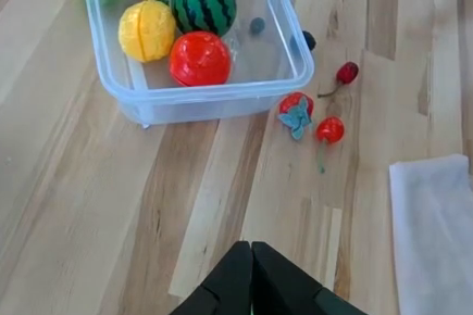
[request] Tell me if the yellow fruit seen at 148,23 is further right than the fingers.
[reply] No.
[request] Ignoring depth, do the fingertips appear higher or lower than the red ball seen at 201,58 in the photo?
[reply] Lower.
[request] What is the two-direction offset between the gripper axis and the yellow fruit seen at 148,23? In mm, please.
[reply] Left 77mm, up 95mm.
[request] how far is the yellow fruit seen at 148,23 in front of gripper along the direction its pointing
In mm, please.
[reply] 241mm.
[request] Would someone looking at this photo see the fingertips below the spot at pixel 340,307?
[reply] No.
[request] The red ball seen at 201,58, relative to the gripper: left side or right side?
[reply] Left.
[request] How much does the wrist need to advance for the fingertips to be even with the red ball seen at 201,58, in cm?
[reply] 22.7cm.
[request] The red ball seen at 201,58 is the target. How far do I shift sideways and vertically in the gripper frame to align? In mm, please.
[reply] Left 31mm, up 66mm.
